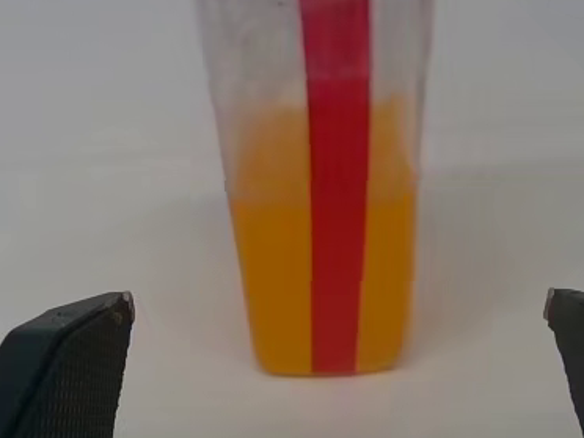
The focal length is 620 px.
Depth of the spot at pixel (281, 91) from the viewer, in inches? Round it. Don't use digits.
Five inches
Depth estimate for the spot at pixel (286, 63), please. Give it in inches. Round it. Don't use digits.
Five inches
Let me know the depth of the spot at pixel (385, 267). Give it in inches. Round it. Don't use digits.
Six inches
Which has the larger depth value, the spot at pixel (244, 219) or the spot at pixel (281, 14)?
The spot at pixel (244, 219)
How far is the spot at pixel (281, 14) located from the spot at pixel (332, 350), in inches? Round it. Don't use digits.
Three inches
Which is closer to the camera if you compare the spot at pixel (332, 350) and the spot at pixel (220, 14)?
The spot at pixel (220, 14)
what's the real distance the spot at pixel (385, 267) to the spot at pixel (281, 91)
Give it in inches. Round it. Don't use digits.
Two inches
